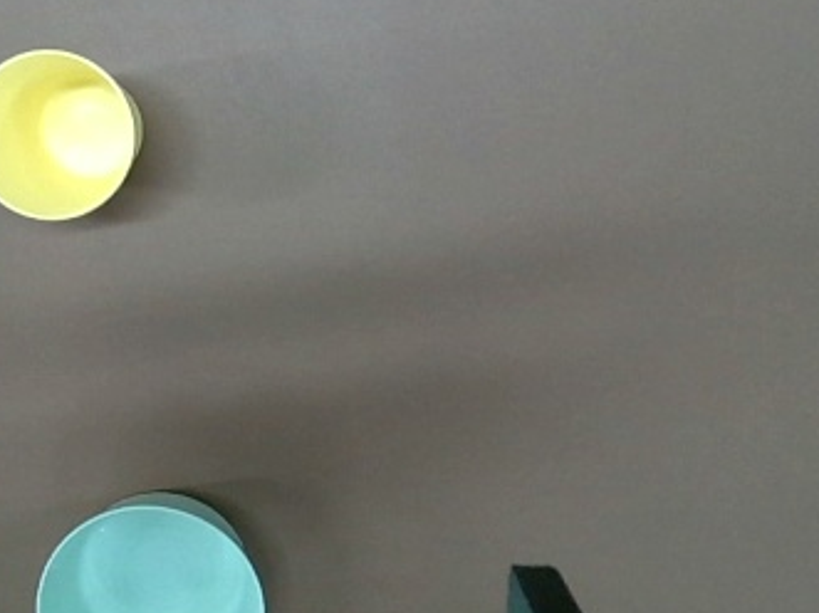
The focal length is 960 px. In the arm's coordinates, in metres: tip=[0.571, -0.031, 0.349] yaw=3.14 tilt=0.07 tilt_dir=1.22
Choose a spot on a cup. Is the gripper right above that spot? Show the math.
Cup: at (50, 134)
Spot straight below the gripper: (287, 231)
Offset right in the image ≈ -0.124 m
Offset up in the image ≈ 0.055 m
Image right, in the arm's axes = (cos(yaw), sin(yaw)) = (cos(3.14), sin(3.14)) = (-1.000, 0.002)
Image up, in the arm's axes = (-sin(yaw), cos(yaw)) = (-0.002, -1.000)
Move = offset right × image right + offset up × image up = -0.124 × (-1.000, 0.002) + 0.055 × (-0.002, -1.000) = (0.124, -0.055) m
Goal = tip + move = (0.571, -0.031) + (0.124, -0.055) = (0.695, -0.086) m
Distance to move = √(0.124² + (-0.055)²) = 0.136 m
Lined up (within 0.02 m)? 0.136 ≥ 0.02, so no
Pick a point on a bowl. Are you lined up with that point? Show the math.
Bowl: at (147, 611)
Spot straight below the gripper: (287, 231)
Offset right in the image ≈ -0.085 m
Offset up in the image ≈ -0.220 m
Image right, in the arm's axes = (cos(yaw), sin(yaw)) = (cos(3.14), sin(3.14)) = (-1.000, 0.002)
Image up, in the arm's axes = (-sin(yaw), cos(yaw)) = (-0.002, -1.000)
Move = offset right × image right + offset up × image up = -0.085 × (-1.000, 0.002) + (-0.220) × (-0.002, -1.000) = (0.085, 0.220) m
Goal = tip + move = (0.571, -0.031) + (0.085, 0.220) = (0.656, 0.189) m
Distance to move = √(0.085² + 0.220²) = 0.236 m
Lined up (within 0.02 m)? 0.236 ≥ 0.02, so no
